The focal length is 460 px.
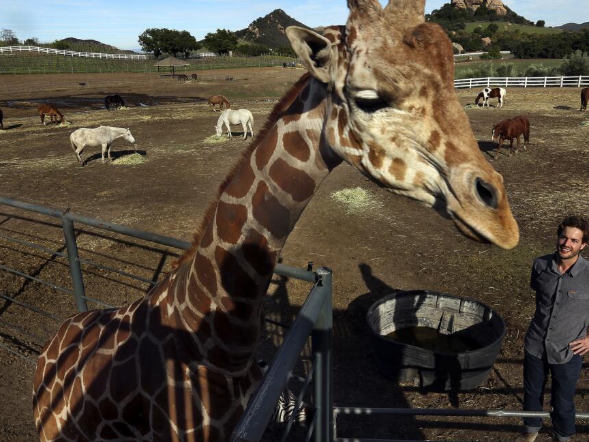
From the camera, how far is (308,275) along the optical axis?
2512 mm

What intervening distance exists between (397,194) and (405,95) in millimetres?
435

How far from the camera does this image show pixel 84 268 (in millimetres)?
8354

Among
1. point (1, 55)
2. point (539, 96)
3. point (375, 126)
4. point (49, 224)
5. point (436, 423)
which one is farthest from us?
point (1, 55)

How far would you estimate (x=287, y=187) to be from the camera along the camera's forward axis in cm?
220

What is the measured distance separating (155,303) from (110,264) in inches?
247

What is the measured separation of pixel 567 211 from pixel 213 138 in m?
14.6

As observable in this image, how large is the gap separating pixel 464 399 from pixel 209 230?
4303 mm

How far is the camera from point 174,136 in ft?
71.7

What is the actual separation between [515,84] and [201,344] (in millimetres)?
46663

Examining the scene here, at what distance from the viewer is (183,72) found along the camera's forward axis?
68902 millimetres

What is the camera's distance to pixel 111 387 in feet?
8.99

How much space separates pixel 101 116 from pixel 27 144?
8.08 metres

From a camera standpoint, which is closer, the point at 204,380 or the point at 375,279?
the point at 204,380

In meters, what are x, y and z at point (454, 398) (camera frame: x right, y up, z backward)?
(1.91, -2.11, -5.41)

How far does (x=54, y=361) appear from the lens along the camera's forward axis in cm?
320

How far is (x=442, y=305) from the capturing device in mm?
6234

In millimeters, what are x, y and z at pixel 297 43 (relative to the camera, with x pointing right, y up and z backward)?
(15, 767, -1955)

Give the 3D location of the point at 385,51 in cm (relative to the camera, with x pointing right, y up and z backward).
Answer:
(37, 68, -182)

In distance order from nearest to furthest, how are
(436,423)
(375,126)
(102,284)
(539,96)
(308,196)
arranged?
(375,126)
(308,196)
(436,423)
(102,284)
(539,96)

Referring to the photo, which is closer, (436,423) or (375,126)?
(375,126)

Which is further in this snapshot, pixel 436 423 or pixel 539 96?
pixel 539 96

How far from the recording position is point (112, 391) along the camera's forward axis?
8.98 feet
